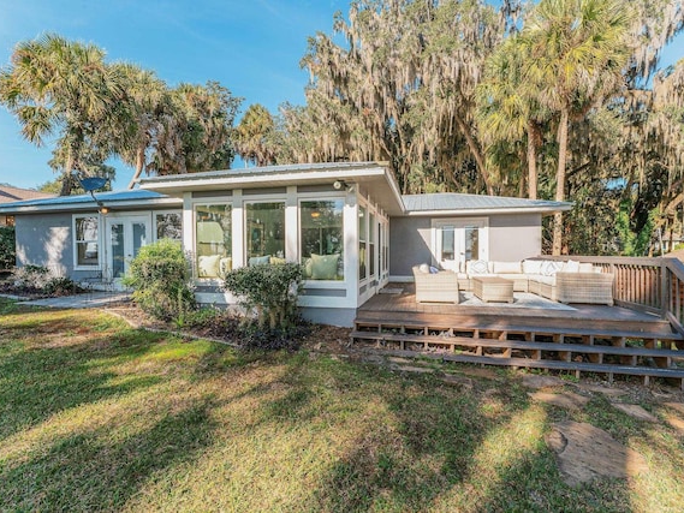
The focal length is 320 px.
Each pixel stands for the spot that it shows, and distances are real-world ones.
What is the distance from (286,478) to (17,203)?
12549mm

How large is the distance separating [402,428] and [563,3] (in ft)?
36.0

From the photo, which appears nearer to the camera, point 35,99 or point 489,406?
point 489,406

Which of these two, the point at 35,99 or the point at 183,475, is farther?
the point at 35,99

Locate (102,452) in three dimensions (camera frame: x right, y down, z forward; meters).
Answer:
(-1.76, 1.44, 2.37)

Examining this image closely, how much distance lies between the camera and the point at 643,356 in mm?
3984

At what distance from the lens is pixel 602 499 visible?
1.96m

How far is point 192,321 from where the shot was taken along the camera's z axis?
5559mm

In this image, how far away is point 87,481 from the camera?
6.87 feet

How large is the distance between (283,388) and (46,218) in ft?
35.2

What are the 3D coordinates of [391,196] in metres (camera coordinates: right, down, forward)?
(1.07, -1.30, 6.79)

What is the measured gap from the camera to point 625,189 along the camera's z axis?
13976 mm

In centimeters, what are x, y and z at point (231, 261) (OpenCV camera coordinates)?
(-208, 9, 602)

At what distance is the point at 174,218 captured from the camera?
335 inches

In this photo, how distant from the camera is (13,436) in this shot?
2.56 metres

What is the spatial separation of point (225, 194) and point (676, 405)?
686cm

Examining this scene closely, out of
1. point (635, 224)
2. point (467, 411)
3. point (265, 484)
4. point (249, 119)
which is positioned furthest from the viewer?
point (249, 119)

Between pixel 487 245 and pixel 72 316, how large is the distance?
33.6 ft

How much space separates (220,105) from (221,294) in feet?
47.6

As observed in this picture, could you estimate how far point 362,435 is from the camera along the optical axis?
258cm

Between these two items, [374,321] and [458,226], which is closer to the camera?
[374,321]

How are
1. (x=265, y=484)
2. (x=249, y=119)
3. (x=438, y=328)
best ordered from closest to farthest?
(x=265, y=484), (x=438, y=328), (x=249, y=119)

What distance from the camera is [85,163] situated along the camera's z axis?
456 inches
